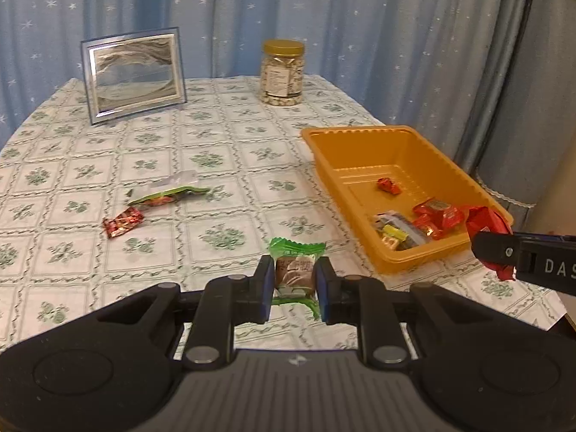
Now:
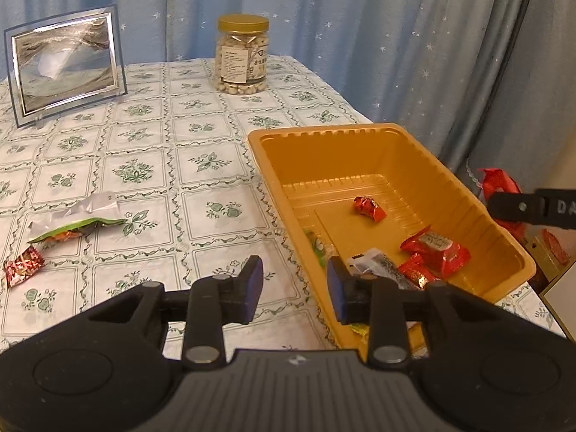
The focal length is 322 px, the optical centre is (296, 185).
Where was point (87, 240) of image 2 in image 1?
[177, 205]
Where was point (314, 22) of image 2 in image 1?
[337, 45]
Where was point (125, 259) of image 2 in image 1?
[211, 216]
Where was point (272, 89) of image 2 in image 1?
[307, 102]
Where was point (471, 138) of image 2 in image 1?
[480, 148]
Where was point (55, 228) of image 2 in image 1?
[153, 193]
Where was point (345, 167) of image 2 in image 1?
[370, 159]
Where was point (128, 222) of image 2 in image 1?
[209, 192]
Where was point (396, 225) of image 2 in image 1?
[409, 197]
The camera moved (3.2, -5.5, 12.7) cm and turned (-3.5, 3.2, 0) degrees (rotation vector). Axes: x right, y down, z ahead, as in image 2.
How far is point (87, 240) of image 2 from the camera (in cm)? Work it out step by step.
In image 1: (177, 205)
Lens distortion: too large to triangulate
Estimated depth ≈ 27.6 cm
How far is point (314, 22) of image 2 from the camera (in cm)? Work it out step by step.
In image 1: (337, 45)
Lens distortion: too large to triangulate
Estimated depth ≈ 87.2 cm
